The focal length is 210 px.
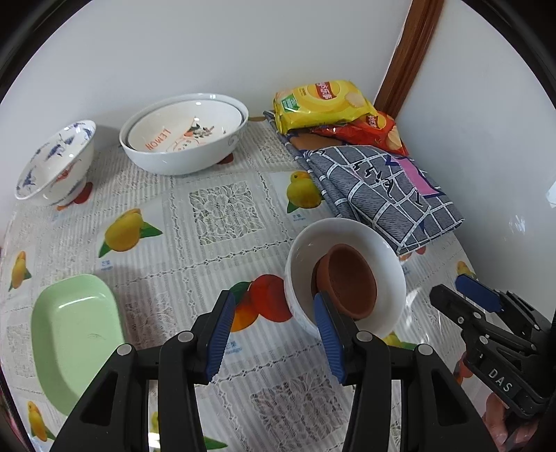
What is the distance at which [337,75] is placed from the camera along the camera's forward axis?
0.376 metres

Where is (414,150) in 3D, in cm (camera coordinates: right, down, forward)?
(38.8, -25.5, 46.0)

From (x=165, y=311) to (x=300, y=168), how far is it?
27.2 centimetres

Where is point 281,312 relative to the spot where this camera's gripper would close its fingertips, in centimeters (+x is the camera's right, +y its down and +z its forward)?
(0.7, 3.5, 7.6)

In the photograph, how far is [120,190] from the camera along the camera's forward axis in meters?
0.247

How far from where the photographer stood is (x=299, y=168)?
31.9 cm

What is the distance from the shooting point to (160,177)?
27.0 centimetres

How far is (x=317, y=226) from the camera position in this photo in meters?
0.194

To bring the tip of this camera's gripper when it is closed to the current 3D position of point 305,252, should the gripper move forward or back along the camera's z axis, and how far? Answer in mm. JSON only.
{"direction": "forward", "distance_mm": 59}

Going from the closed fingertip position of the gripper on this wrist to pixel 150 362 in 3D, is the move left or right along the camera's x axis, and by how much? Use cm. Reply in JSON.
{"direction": "left", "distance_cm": 4.8}

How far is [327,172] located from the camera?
26.3 cm

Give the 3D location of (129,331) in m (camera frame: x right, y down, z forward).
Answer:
(-0.147, 0.091, 0.165)

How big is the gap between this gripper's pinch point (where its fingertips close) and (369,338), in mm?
69

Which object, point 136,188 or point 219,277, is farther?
point 136,188

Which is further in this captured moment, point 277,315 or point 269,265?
point 269,265

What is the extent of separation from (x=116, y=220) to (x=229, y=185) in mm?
160

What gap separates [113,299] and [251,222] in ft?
0.574

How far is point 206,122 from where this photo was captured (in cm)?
31.9

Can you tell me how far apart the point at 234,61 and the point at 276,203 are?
0.295 m

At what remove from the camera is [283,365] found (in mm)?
180

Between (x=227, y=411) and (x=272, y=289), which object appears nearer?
(x=227, y=411)

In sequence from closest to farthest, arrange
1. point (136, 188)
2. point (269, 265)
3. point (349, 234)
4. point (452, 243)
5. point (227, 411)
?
point (227, 411) < point (349, 234) < point (269, 265) < point (136, 188) < point (452, 243)

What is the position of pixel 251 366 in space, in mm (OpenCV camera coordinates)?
(-22, 115, 175)

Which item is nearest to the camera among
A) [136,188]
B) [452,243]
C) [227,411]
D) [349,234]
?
[227,411]

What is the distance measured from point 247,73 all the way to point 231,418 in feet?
1.700

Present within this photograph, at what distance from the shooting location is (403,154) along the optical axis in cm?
34.4

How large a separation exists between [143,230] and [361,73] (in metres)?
0.581
